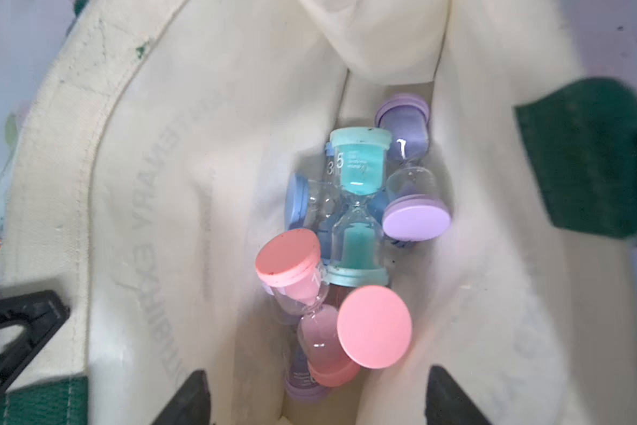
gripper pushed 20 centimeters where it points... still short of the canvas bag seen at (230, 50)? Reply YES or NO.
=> NO
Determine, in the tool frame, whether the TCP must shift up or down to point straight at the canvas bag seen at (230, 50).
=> up
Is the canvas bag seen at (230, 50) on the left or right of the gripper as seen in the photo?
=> left
